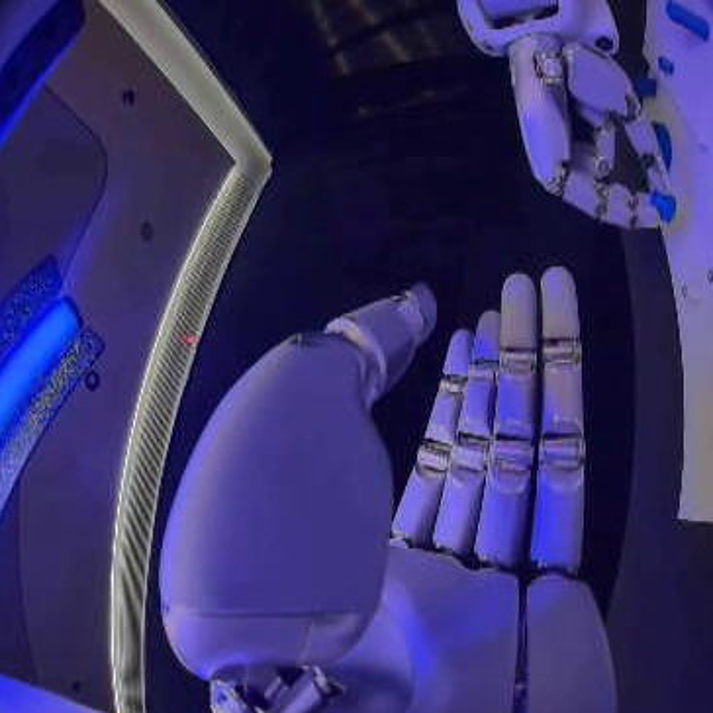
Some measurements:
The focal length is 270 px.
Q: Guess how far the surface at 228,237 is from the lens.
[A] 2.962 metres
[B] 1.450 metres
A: [B] 1.450 metres
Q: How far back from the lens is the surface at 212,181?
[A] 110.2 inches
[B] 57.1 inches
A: [B] 57.1 inches
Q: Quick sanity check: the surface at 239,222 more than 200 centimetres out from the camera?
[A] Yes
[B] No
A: [B] No
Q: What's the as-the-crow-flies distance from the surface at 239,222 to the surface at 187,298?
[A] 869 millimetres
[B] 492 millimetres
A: [B] 492 millimetres
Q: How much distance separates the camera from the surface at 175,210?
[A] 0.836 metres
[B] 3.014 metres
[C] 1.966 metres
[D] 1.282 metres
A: [D] 1.282 metres
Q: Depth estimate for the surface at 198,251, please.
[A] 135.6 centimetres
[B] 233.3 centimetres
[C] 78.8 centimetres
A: [A] 135.6 centimetres
